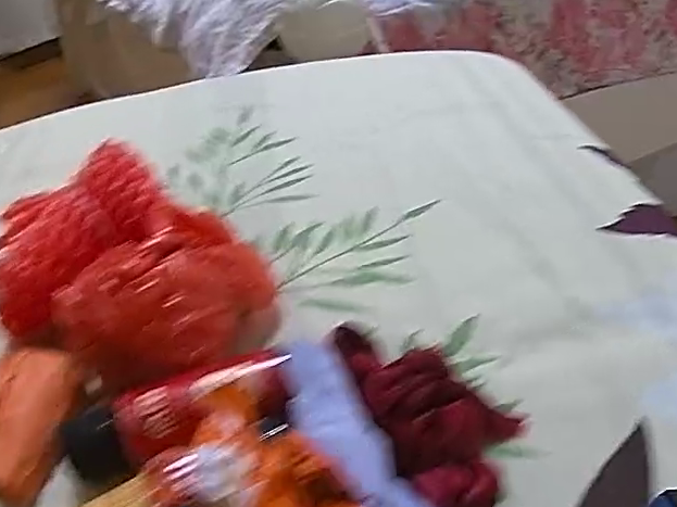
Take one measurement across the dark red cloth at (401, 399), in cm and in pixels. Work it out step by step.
Real span ~ 5.9 cm
Opposite edges: (333, 342), (498, 479)
Span in the image = sqrt((498 - 333)**2 + (479 - 342)**2) = 214 px
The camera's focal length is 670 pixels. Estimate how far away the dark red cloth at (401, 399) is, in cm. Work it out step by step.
Distance from the camera = focal length * real span / span in the image = 670 * 5.9 / 214 = 18.5 cm
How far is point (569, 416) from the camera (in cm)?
20.0
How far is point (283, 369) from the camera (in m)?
0.17
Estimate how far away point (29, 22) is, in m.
2.19
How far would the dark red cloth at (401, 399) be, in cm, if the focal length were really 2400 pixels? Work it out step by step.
Distance from the camera = focal length * real span / span in the image = 2400 * 5.9 / 214 = 66.2 cm
